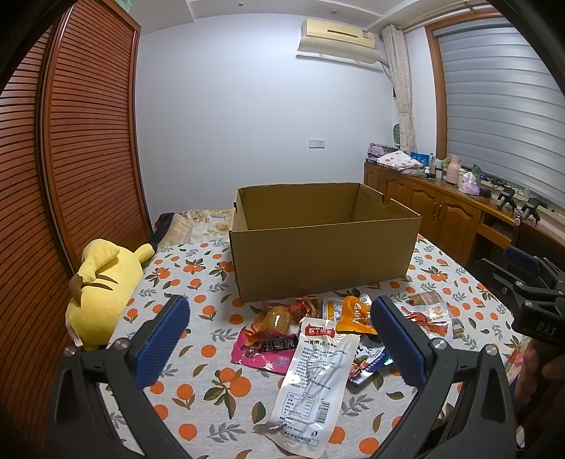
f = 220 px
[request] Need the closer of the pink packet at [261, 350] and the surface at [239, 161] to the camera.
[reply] pink packet at [261, 350]
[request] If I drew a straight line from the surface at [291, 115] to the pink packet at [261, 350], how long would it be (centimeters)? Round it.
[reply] 215
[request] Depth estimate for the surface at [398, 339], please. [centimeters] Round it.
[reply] 7
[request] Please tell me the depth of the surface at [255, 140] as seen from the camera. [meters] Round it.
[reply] 1.99
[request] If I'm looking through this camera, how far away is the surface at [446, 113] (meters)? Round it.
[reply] 1.32
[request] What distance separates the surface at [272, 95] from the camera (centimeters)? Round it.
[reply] 181
